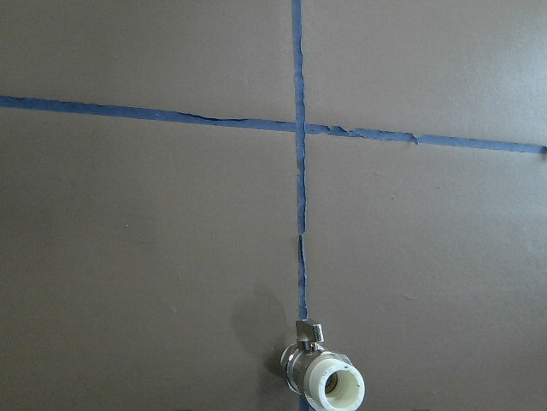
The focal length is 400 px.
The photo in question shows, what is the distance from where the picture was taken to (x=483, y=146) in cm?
43.9

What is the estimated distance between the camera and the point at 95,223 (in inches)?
12.86

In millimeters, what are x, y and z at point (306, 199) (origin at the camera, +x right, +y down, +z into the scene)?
(31, -7, 377)

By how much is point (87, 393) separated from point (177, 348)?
0.073m

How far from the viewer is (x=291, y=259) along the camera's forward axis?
0.364m

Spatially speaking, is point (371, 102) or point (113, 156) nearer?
point (113, 156)

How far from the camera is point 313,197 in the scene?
1.243 feet

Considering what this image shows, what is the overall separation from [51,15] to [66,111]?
0.089 meters

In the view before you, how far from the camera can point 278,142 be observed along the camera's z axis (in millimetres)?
379

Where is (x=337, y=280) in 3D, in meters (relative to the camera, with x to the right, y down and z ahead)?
(0.060, 0.069, 0.372)

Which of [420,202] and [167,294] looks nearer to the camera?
[167,294]

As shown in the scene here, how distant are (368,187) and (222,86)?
173 millimetres

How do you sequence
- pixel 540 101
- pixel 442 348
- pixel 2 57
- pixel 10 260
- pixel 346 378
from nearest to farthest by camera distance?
1. pixel 346 378
2. pixel 10 260
3. pixel 2 57
4. pixel 442 348
5. pixel 540 101

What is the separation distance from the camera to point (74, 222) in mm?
323

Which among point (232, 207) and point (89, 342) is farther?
point (232, 207)

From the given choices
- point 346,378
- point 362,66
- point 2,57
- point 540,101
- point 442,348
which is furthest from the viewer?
point 540,101

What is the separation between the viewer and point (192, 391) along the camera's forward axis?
0.324 m

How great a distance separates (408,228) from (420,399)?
0.531ft

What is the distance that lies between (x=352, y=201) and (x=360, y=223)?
0.023 meters

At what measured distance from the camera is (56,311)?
1.014 feet

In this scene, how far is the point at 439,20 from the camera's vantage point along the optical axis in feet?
1.487

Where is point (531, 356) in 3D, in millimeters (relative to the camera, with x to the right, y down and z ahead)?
(268, 155, 411)

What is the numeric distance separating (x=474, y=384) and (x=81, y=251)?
0.386m
